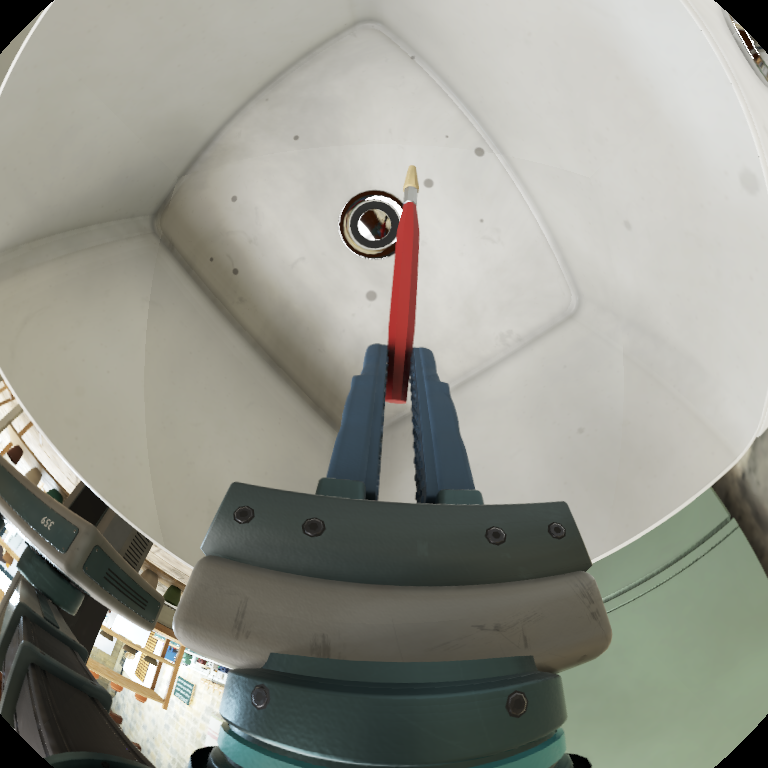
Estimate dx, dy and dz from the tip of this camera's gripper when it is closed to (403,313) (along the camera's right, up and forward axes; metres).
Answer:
(0.002, 0.025, -0.003)

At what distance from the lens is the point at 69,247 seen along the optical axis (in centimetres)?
19.5

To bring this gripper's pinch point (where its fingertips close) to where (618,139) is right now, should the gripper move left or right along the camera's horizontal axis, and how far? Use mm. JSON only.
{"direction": "right", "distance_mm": 154}

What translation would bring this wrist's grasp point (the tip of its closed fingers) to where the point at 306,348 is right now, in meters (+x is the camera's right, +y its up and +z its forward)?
(-0.121, 0.038, 0.265)

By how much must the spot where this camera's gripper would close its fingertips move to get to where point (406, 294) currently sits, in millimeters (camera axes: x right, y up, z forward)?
(4, 37, 0)

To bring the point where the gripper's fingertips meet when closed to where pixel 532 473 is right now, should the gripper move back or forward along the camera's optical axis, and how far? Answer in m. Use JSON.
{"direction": "forward", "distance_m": 0.100}

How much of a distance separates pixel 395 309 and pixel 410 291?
1.4cm

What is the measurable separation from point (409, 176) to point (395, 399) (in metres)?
0.170

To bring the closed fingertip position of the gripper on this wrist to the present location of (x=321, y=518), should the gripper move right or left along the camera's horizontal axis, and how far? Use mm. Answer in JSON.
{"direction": "left", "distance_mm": 21}

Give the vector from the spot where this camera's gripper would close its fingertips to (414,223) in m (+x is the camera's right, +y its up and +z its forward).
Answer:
(0.012, 0.092, 0.013)

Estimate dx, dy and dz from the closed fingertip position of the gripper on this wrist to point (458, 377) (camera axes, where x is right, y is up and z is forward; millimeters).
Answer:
(103, -4, 278)

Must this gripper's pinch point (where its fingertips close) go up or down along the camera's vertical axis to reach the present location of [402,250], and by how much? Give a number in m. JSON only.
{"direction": "up", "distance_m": 0.068}

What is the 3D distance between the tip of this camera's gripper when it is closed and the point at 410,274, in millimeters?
51

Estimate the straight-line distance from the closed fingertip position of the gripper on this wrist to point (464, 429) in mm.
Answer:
239

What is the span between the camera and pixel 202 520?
0.241 m

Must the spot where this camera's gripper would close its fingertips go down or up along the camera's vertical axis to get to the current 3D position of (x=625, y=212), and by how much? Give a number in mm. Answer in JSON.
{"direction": "up", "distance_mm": 128}

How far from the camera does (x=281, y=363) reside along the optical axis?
0.447 m

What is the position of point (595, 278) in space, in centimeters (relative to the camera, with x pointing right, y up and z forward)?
(25.3, 12.6, 28.9)

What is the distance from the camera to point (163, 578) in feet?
5.223
